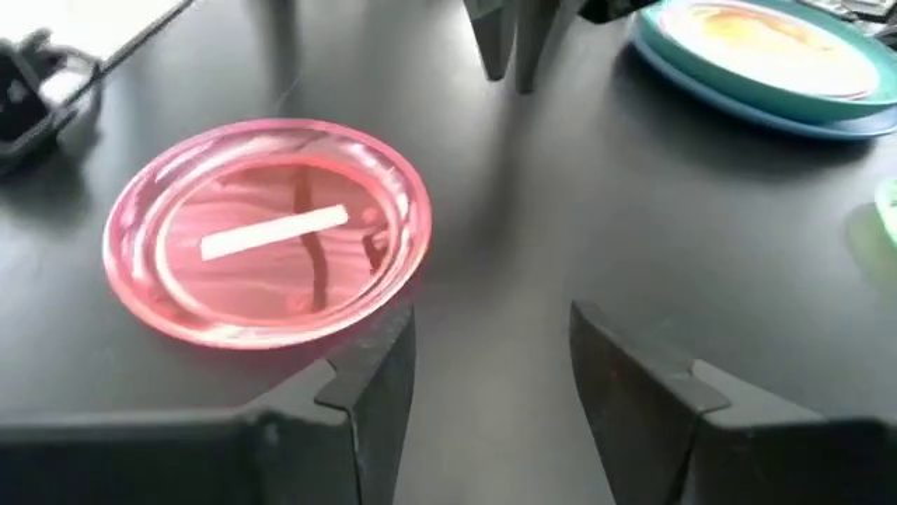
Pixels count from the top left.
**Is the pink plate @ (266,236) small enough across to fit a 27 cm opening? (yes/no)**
yes

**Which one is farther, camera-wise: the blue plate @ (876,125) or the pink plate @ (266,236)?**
the blue plate

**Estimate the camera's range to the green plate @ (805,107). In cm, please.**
approx. 36.2 cm

